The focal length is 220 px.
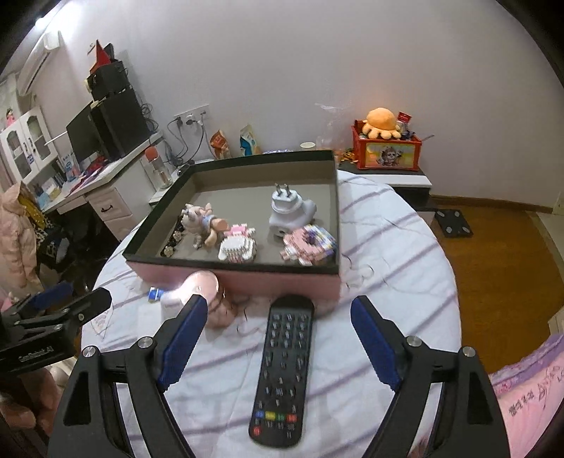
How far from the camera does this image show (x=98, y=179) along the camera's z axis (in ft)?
2.598

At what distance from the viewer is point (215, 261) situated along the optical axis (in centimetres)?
21.0

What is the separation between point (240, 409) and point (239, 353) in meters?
0.060

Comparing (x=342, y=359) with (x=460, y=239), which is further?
(x=460, y=239)

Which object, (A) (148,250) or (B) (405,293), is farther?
(A) (148,250)

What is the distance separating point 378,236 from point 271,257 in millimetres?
142

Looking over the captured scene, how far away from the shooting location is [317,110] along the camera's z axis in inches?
35.77

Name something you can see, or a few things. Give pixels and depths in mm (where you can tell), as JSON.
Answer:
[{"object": "red toy crate", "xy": [386, 152], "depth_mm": 869}, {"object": "pink-sided black-rimmed cardboard box", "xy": [282, 282], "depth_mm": 208}, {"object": "paper cup", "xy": [307, 146]}, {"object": "orange plush octopus", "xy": [382, 122], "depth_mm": 804}]

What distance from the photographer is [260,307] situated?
0.757 feet

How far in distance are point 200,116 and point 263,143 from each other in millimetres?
420

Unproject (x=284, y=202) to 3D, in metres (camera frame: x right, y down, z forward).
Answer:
(0.008, -0.047, 0.255)

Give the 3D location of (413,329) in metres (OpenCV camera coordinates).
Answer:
(0.135, 0.087, 0.172)

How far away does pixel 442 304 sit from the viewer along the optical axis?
18.0cm

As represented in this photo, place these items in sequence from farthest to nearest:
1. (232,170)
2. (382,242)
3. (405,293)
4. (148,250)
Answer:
(232,170) > (148,250) > (382,242) > (405,293)

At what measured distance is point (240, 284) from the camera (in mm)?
225

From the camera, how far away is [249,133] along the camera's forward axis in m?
1.076

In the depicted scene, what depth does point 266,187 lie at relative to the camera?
0.383 meters

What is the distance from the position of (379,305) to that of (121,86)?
1486 millimetres
